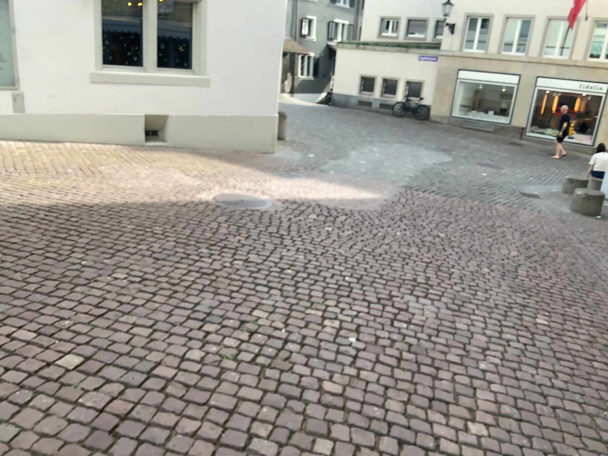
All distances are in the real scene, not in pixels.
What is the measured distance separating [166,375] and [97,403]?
35 cm

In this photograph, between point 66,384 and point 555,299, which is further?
point 555,299

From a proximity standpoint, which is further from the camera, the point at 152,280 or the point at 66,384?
the point at 152,280

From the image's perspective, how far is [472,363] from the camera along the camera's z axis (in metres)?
3.00

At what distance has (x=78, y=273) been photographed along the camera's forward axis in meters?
3.51

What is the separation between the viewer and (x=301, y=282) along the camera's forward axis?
3.90 meters

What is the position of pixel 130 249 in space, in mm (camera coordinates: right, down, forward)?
(-1372, 172, 4141)

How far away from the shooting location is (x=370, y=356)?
2.90 m

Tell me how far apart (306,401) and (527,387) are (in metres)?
1.31

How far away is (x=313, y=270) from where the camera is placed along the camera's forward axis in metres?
4.20

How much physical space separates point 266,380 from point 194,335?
0.56 meters

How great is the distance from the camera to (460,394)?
265 cm

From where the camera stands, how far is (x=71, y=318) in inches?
112

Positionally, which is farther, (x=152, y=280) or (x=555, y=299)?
(x=555, y=299)

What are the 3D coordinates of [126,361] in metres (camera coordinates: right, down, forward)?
(-0.85, 0.65, 2.49)

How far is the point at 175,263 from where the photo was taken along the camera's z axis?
395cm

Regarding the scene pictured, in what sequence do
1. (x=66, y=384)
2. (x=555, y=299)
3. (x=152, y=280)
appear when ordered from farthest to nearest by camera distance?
1. (x=555, y=299)
2. (x=152, y=280)
3. (x=66, y=384)

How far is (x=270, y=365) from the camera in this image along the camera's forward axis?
2648mm

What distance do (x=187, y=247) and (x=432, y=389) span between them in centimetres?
249

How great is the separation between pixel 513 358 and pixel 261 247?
7.68 ft

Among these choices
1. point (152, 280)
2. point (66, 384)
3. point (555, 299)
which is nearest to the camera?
point (66, 384)

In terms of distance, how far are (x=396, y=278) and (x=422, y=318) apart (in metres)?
0.78

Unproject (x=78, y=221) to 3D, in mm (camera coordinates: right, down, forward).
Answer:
(-2045, -68, 4711)
